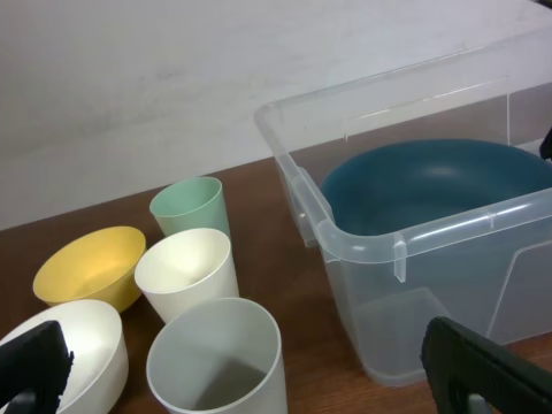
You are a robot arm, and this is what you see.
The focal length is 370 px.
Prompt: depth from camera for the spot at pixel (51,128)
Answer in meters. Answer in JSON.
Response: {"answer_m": 0.542}

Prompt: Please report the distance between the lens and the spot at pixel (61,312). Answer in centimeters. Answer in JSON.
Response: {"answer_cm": 31.5}

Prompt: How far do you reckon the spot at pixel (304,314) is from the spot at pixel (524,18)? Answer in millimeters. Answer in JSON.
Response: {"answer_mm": 585}

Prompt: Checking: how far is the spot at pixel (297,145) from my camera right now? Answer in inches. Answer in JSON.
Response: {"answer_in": 16.4}

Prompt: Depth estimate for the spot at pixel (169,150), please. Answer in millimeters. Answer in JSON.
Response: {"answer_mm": 589}

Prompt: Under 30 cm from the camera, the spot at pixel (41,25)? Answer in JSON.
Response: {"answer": false}

